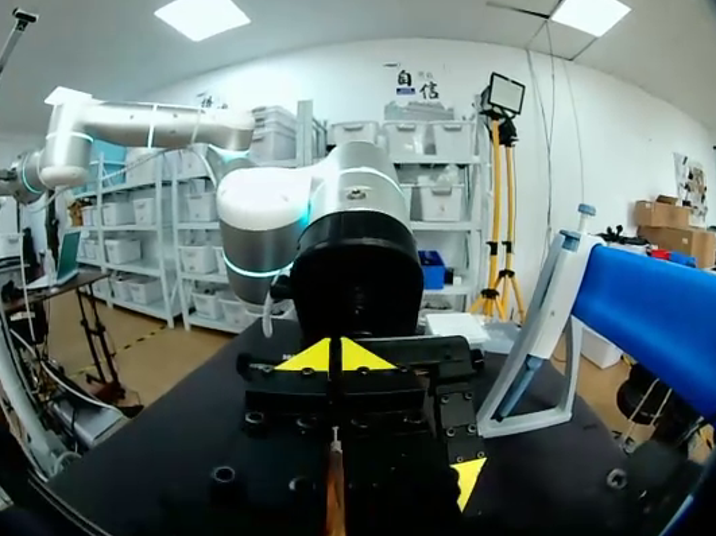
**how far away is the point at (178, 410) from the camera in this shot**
About 33.8 centimeters

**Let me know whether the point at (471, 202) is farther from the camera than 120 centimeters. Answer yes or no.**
Yes

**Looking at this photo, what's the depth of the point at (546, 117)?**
About 190.4 centimeters

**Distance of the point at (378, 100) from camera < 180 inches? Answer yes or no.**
Yes

